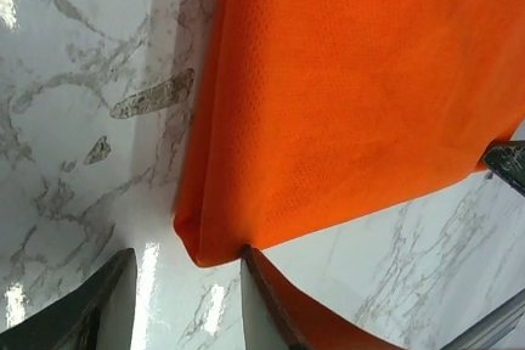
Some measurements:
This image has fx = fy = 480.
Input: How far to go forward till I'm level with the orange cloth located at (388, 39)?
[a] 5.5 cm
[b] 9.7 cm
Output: [a]
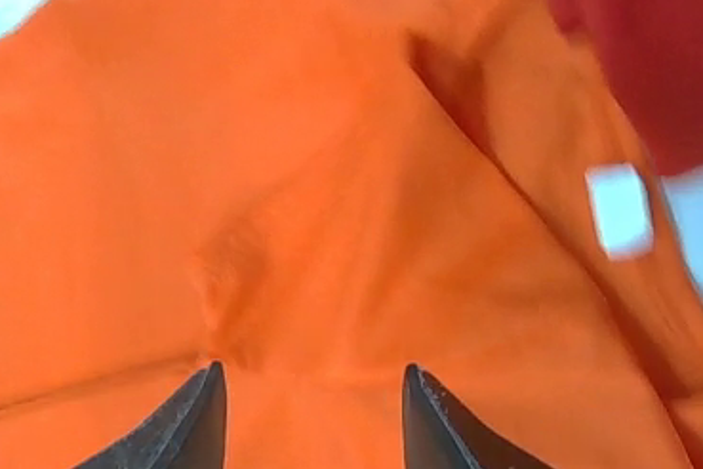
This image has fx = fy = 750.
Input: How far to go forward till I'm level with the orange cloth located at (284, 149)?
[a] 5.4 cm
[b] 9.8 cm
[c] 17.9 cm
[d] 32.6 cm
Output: [c]
